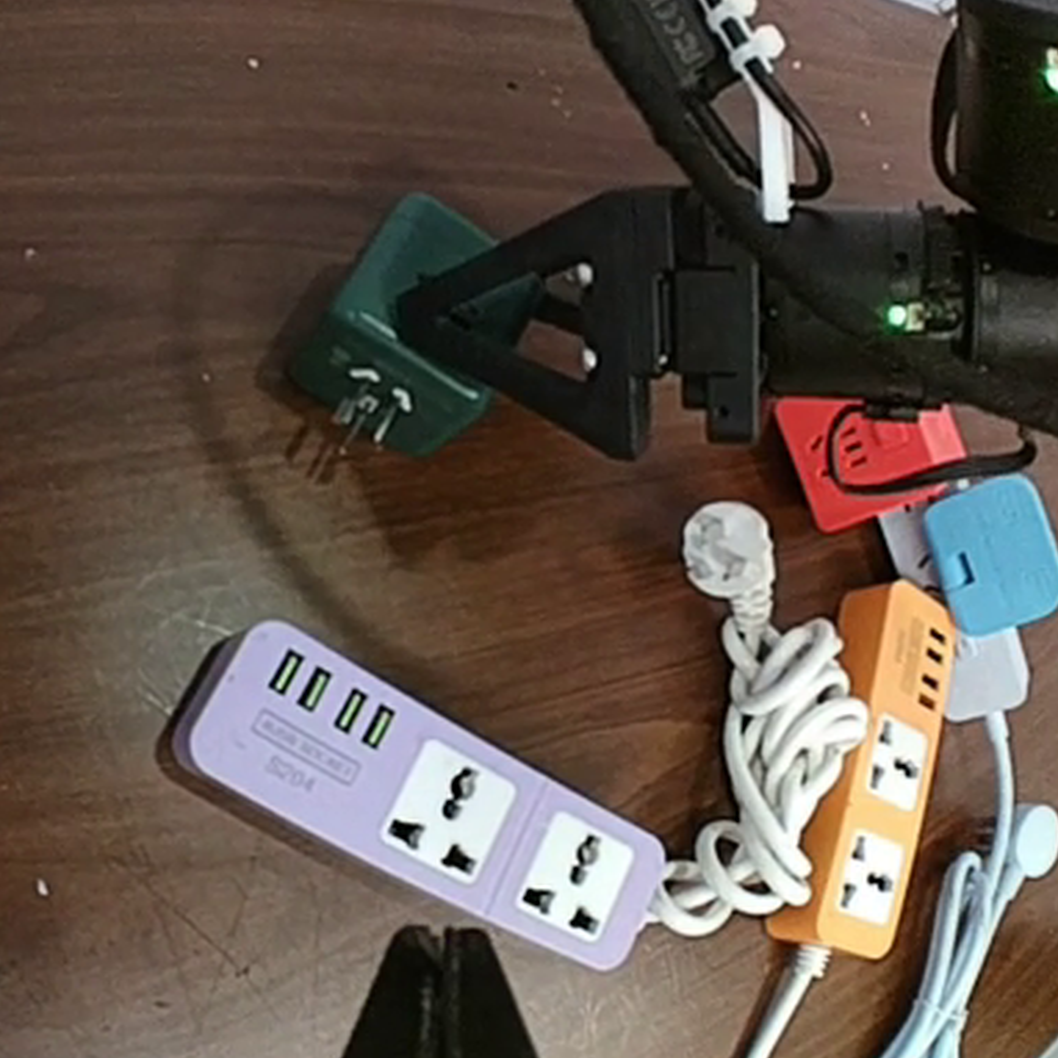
Which way should the socket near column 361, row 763 slide to reach the nearer side edge of the photo, left or right?
a. left b. right
Answer: a.
With the camera turning rightward, would whatever is at the centre of the current view leave the shot earlier or later than the socket?
a. later b. earlier
Answer: a.
